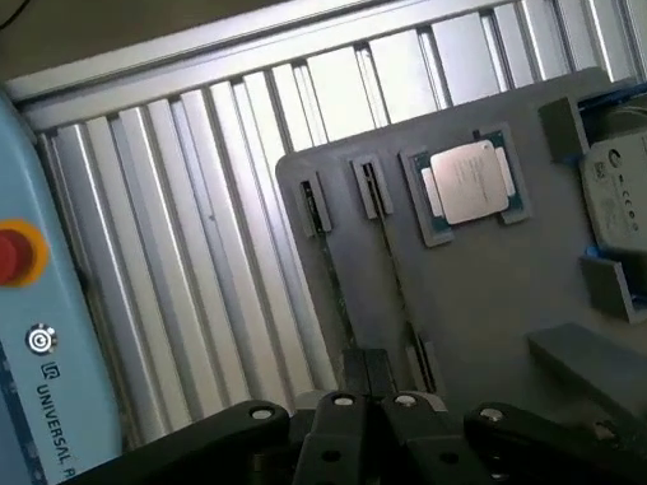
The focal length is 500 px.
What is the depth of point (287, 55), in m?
0.308
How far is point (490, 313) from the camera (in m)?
0.301
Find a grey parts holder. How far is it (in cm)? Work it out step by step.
Pixel: (485, 285)
Edges: (317, 312), (592, 236)
Apparent span = √((592 − 317)² + (312 − 236)²) = 285 px
Actual span ≈ 17.2 cm
Distance from the camera = focal length × actual span / apparent span = 500 × 17.2 / 285 = 30.2 cm
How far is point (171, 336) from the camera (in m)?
0.314
